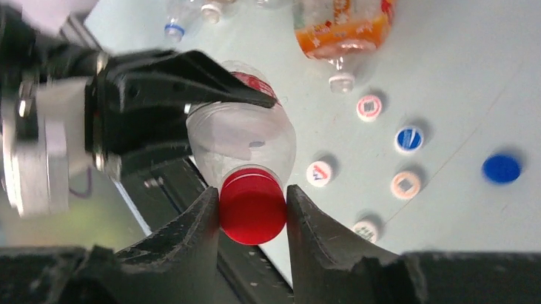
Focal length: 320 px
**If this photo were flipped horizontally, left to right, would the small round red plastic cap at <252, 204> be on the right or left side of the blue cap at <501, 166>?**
right

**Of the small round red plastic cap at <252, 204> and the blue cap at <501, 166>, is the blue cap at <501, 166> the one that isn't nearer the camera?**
yes

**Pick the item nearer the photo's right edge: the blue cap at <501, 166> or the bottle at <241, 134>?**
the blue cap

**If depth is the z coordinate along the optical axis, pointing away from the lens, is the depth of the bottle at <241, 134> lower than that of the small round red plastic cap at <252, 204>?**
no

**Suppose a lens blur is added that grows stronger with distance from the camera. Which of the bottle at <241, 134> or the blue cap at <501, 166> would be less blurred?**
the bottle

